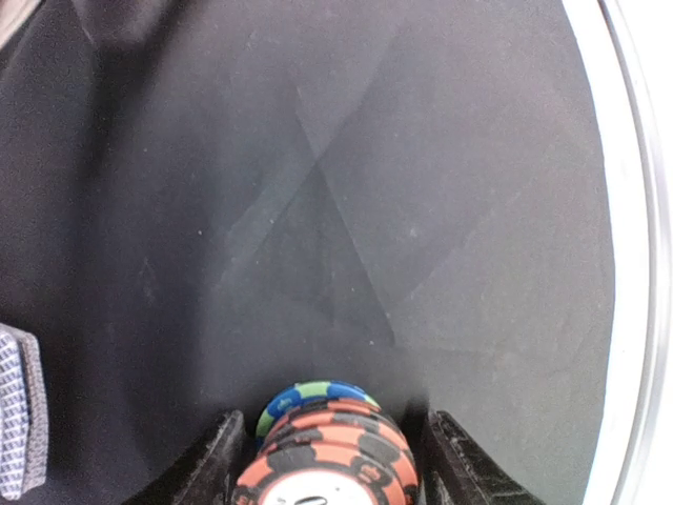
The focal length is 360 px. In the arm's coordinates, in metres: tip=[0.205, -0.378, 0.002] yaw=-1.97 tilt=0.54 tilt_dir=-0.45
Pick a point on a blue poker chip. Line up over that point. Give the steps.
Blue poker chip: at (302, 394)
Spot straight below the gripper: (334, 429)
Offset right in the picture: about -0.010 m
Offset up in the picture: about 0.012 m
Picture right, in the arm's axes = (cos(yaw), sin(yaw)) = (cos(-1.97), sin(-1.97)) = (-0.389, -0.921)
Picture up, in the arm's axes = (-sin(yaw), cos(yaw)) = (0.921, -0.389)
Move = offset right * picture right + offset up * picture up = -0.010 * (-0.389, -0.921) + 0.012 * (0.921, -0.389) = (0.015, 0.005) m
Target = tip + move = (0.205, -0.378) + (0.015, 0.005) = (0.220, -0.373) m
Distance to move = sqrt(0.015^2 + 0.005^2) = 0.016 m
Lined up before the move (within 0.02 m)? 0.016 < 0.02, so yes
